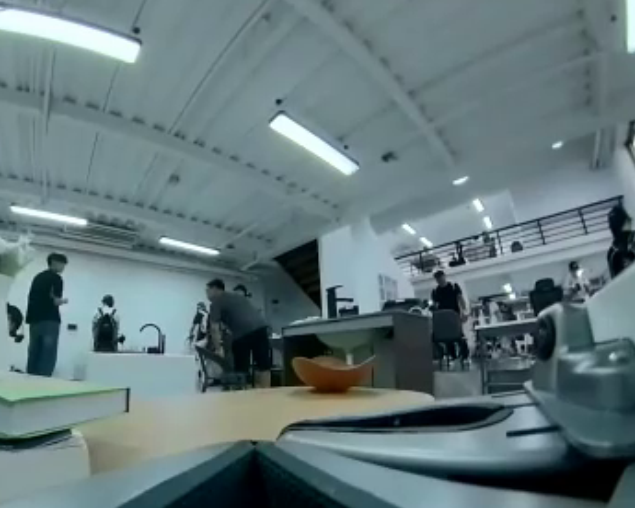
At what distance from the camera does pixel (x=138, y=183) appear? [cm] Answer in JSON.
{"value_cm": 326.6}

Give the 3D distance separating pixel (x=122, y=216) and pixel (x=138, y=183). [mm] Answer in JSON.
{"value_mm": 667}

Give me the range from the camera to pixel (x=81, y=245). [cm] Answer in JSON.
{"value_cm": 364.9}

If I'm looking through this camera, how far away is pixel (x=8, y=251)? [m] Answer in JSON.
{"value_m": 0.303}

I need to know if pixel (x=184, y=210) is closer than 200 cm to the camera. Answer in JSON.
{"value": false}

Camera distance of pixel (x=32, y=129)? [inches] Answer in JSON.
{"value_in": 76.9}

